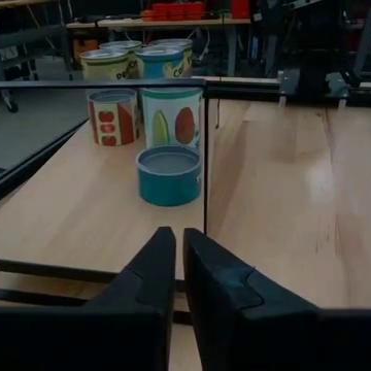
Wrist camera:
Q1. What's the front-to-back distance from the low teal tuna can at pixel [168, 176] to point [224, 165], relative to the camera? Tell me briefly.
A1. Around 17.8 cm deeper.

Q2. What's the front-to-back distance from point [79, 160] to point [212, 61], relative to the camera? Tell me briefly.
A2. Around 316.6 cm deeper.

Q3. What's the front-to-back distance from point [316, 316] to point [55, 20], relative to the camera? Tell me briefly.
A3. Around 394.5 cm deeper.

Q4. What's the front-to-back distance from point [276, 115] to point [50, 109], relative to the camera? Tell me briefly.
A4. Around 271.7 cm deeper.

